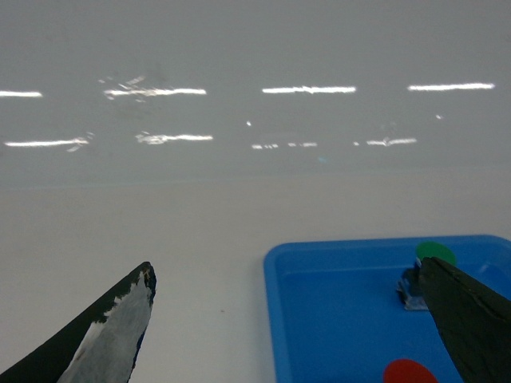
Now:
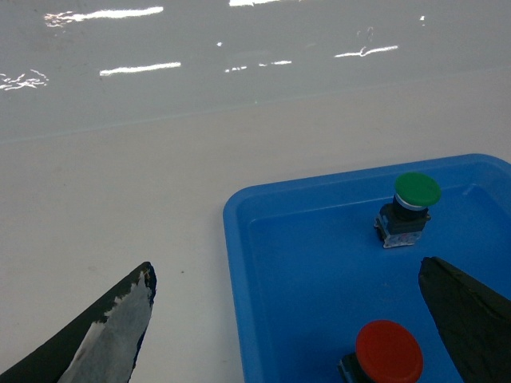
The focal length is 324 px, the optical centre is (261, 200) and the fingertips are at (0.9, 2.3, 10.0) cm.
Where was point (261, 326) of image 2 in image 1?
[294, 365]
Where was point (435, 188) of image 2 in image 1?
[451, 256]
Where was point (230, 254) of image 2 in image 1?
[269, 298]
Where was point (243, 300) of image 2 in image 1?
[279, 340]
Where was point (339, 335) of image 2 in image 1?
[364, 380]
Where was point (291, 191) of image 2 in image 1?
[323, 250]
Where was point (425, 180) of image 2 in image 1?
[442, 248]
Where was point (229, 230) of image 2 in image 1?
[269, 277]
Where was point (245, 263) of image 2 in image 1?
[283, 306]
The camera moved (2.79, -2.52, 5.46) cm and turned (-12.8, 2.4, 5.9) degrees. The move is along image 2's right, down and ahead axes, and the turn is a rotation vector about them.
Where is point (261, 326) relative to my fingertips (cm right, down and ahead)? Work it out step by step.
Same point in image 1: (294, 365)
Lens distortion: small
With the camera's turn undone = (294, 365) rotated by (12.8, -2.4, -5.9) degrees = (290, 278)
Shift in y = 278 - 326 = -48 px
Pixels from centre = 278 - 200 = 78 px
Depth = (focal length * move down - pixels from centre * move ahead) / shift = (324 * (-2.52) - 78 * 5.46) / (-48) = (-816.48 - 425.88) / (-48) = -1242.36 / (-48) = 25.9 cm
Right of the camera = (x - centre x) * depth / focal length = (261 - 261) * 25.9 / 324 = 0.0 cm
Down from the camera = (y - centre y) * depth / focal length = (326 - 200) * 25.9 / 324 = 10.1 cm
Offset = (right, down, depth) - fingertips = (0.0, 10.1, 25.9) - (0.9, 2.3, 10.0) = (-0.9, 7.8, 15.9) cm
Between the fingers? no
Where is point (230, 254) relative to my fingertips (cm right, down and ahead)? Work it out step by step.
Same point in image 1: (269, 298)
Lens distortion: small
With the camera's turn undone = (269, 298) rotated by (12.8, -2.4, -5.9) degrees = (261, 222)
Shift in y = 222 - 254 = -32 px
Pixels from centre = 222 - 200 = 22 px
Depth = (focal length * move down - pixels from centre * move ahead) / shift = (324 * (-2.52) - 22 * 5.46) / (-32) = (-816.48 - 120.12) / (-32) = -936.6 / (-32) = 29.3 cm
Right of the camera = (x - centre x) * depth / focal length = (230 - 261) * 29.3 / 324 = -2.8 cm
Down from the camera = (y - centre y) * depth / focal length = (254 - 200) * 29.3 / 324 = 4.9 cm
Offset = (right, down, depth) - fingertips = (-2.8, 4.9, 29.3) - (0.9, 2.3, 10.0) = (-3.7, 2.6, 19.3) cm
Between the fingers? no
